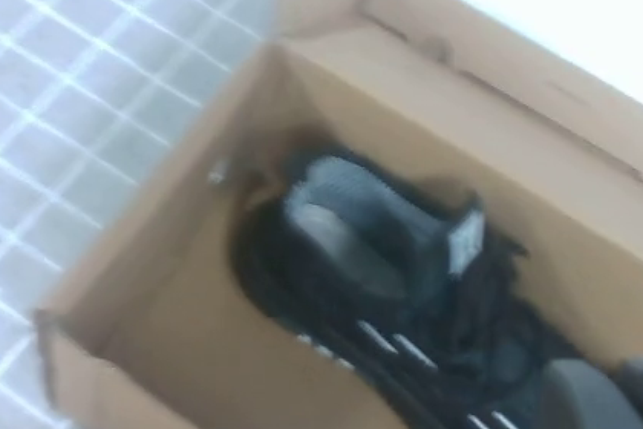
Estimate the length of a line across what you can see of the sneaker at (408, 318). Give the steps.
Actual size ≈ 11.4 cm
Edges: (361, 377), (485, 225)
Apparent size = √((485 − 361)² + (377 − 225)²) = 196 px
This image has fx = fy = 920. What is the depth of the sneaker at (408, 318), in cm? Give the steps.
Depth = focal length × actual size / apparent size = 920 × 11.4 / 196 = 53.5 cm
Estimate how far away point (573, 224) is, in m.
0.49
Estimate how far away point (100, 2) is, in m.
0.68
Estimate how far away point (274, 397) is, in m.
0.55
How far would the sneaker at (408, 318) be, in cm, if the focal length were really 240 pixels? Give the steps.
Depth = focal length × actual size / apparent size = 240 × 11.4 / 196 = 14.0 cm
